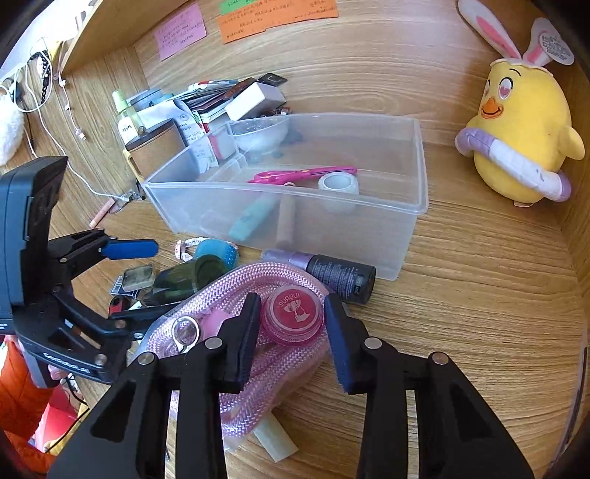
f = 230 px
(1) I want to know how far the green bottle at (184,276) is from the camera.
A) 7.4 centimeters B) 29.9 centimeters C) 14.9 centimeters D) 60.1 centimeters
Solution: C
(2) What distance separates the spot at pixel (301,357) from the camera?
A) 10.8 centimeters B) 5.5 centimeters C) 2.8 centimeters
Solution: A
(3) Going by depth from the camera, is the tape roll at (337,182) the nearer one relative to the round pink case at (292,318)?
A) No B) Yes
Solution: A
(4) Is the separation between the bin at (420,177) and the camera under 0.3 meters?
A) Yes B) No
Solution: A
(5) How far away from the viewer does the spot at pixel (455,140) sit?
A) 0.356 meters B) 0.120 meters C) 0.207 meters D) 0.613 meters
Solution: C
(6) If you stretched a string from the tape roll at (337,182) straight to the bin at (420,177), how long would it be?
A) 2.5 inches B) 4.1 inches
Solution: B
